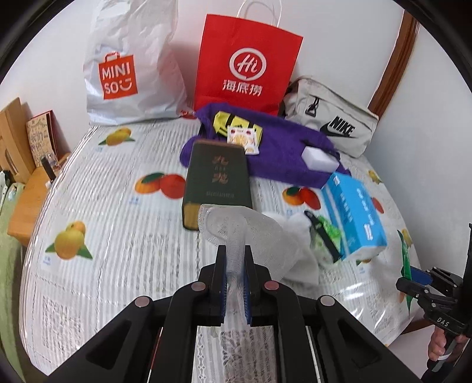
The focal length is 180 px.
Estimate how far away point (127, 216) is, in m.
0.223
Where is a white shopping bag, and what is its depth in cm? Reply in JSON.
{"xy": [130, 68], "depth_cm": 22.2}
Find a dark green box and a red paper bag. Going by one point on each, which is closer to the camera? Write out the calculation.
Dark green box: at (217, 180), depth ≈ 21.1 cm
Red paper bag: at (245, 65), depth ≈ 32.6 cm
Compare the depths: 21.1 < 32.6
Answer: dark green box
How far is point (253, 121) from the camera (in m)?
0.427
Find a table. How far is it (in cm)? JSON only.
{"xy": [124, 236], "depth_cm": 20.5}
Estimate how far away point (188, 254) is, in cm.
21.4
